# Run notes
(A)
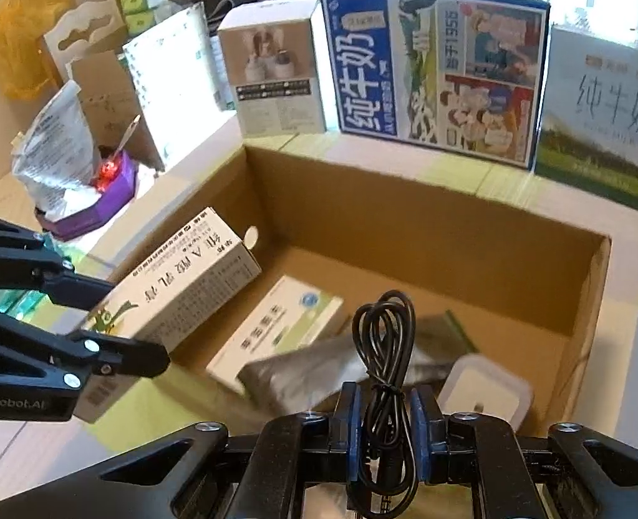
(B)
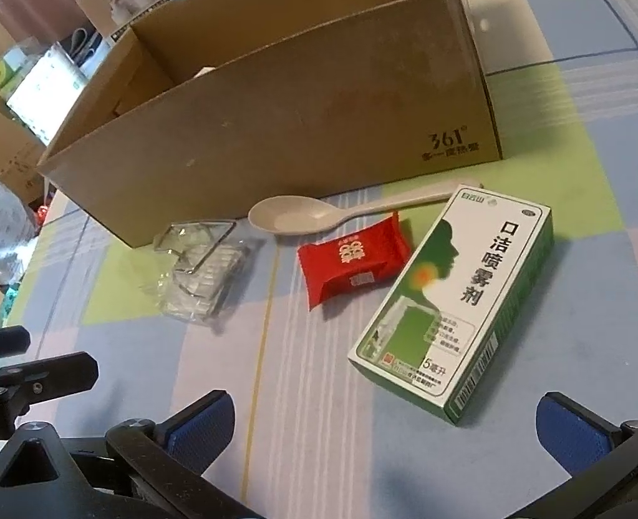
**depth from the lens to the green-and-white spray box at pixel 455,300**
around 0.206 meters

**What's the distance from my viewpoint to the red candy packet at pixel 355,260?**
around 0.259 meters

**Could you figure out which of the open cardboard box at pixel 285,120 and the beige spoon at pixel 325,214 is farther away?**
the beige spoon

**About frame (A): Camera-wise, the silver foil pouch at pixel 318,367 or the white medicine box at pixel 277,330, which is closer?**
the silver foil pouch

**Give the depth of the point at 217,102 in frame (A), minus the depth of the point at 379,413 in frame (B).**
1.188 meters

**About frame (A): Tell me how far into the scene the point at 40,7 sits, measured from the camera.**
around 1.122 meters

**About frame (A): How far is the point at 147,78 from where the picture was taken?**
around 1.115 meters

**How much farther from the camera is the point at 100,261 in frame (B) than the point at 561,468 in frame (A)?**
0.362 meters

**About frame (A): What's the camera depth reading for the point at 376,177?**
around 0.364 meters

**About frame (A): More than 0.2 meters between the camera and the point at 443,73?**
yes

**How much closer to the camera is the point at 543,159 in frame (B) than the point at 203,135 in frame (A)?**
1.108 meters

